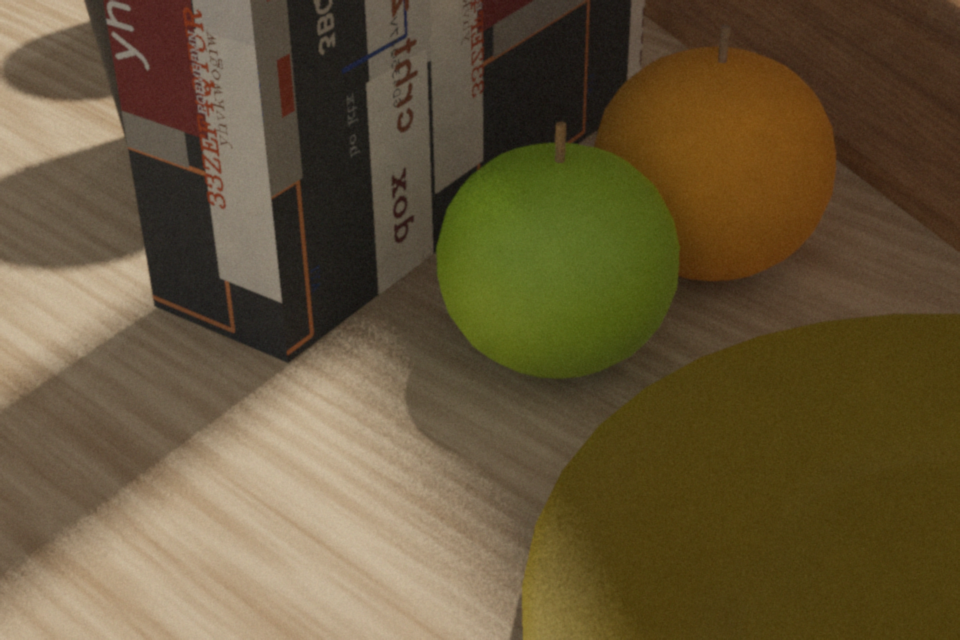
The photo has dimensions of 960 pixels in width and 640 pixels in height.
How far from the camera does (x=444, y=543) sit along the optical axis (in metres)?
0.33

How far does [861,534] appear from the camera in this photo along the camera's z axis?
32.3 centimetres

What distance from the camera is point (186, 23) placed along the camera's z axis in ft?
1.13

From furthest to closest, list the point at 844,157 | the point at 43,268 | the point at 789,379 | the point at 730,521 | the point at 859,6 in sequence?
the point at 859,6, the point at 844,157, the point at 43,268, the point at 789,379, the point at 730,521

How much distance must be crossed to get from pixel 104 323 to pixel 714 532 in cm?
18.6

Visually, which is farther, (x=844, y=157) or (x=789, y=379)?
(x=844, y=157)

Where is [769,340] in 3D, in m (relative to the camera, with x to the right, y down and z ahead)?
(0.075, 0.005, 0.368)

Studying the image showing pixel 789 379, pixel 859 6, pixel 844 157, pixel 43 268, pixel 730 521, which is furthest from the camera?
pixel 859 6

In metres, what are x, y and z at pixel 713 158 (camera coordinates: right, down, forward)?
(0.062, -0.043, 0.377)

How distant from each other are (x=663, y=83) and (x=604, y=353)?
0.08 m

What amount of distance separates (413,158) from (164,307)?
0.271 ft

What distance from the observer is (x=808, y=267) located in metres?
0.42

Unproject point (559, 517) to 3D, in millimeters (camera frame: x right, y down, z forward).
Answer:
(17, 43, 313)

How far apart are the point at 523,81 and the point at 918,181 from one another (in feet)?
0.42

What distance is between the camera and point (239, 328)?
390mm

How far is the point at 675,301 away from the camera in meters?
0.41

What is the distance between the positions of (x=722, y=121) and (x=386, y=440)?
12.2 centimetres

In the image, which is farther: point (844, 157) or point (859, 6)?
point (859, 6)

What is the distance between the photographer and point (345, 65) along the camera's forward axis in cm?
36.5

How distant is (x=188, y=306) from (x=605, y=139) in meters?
0.13

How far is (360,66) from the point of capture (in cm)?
37.1

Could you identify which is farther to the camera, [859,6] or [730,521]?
[859,6]

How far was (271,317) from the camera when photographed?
1.246ft
